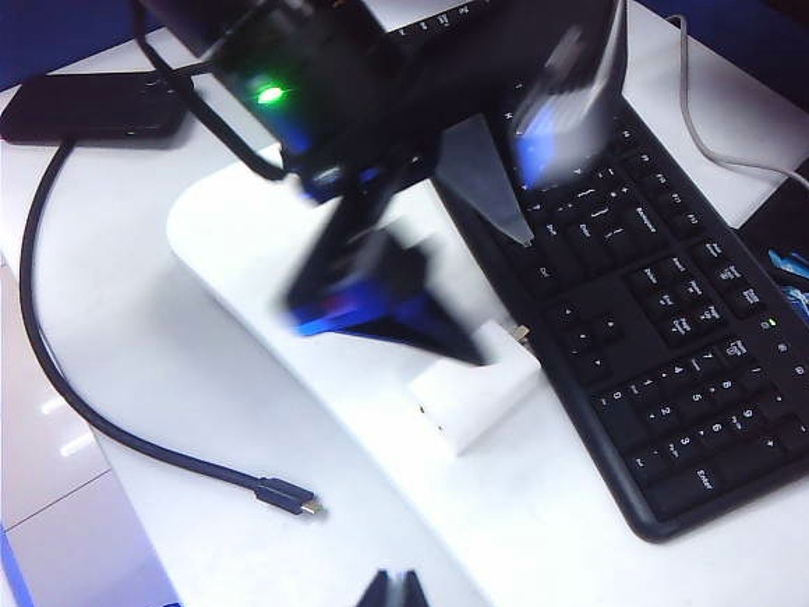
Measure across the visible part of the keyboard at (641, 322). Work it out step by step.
Actual size ≈ 14.8 cm
Opposite edges: (548, 376), (753, 258)
Size in pixels = √((753 − 548)² + (376 − 258)²) = 237 px
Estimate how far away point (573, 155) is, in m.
0.187
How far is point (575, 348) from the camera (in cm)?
37.8
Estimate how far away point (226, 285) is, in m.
0.427
